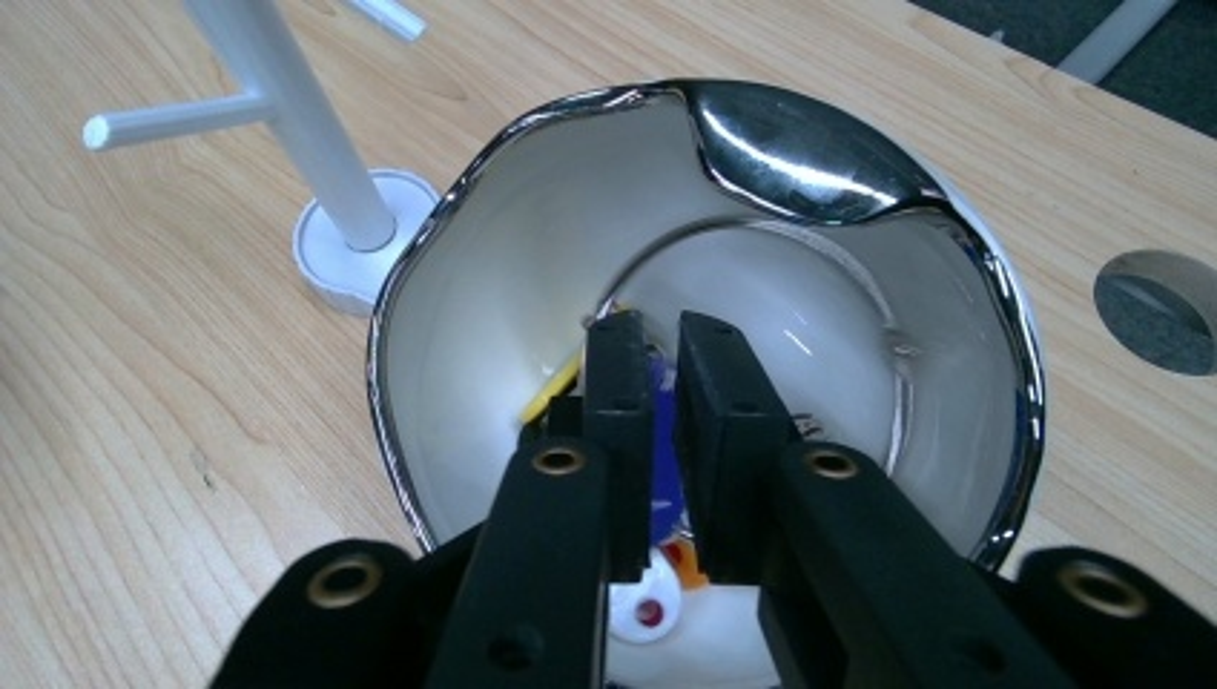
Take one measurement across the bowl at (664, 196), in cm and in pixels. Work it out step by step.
Real size ~ 12.5 cm
Edge pixels: (376, 309), (1036, 329)
Apparent size = sqrt((1036 - 376)**2 + (329 - 309)**2) = 660 px
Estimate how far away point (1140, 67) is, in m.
1.12
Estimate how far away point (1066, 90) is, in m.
0.26
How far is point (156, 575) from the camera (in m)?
0.20
